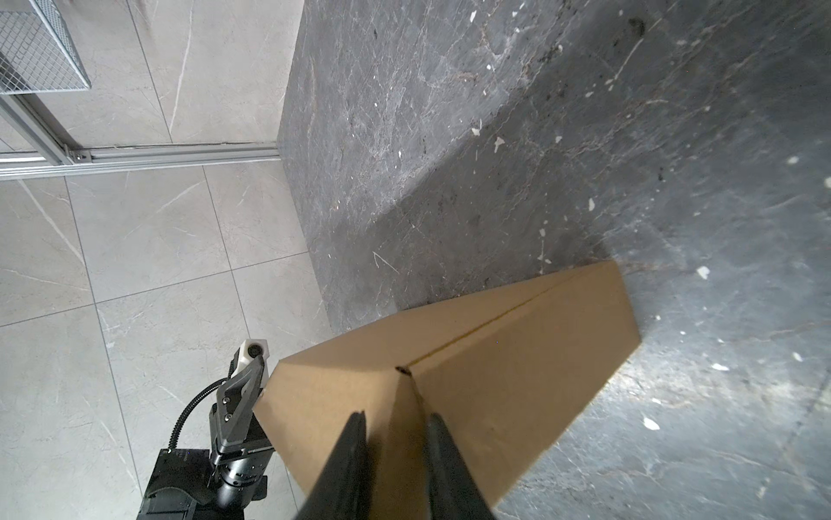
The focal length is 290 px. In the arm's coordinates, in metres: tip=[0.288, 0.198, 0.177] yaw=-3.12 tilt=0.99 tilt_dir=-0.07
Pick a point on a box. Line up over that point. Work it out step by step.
Box: at (517, 368)
Going straight down, the gripper lands at: (422, 410)
Gap right in the image: about 0.005 m
Gap up in the image: about -0.003 m
Image right, in the arm's axes = (cos(yaw), sin(yaw)) = (cos(-3.12), sin(-3.12)) = (-1.000, -0.022)
Image up, in the arm's axes = (-sin(yaw), cos(yaw)) = (0.022, -1.000)
Move = gap right * image right + gap up * image up = 0.005 * (-1.000, -0.022) + (-0.003) * (0.022, -1.000) = (-0.005, 0.003) m
New position = tip + move = (0.288, 0.198) + (-0.005, 0.003) = (0.283, 0.201) m
Length of the move = sqrt((-0.005)^2 + 0.003^2) = 0.006 m
Lined up to begin with (within 0.02 m)? 0.006 < 0.02, so yes
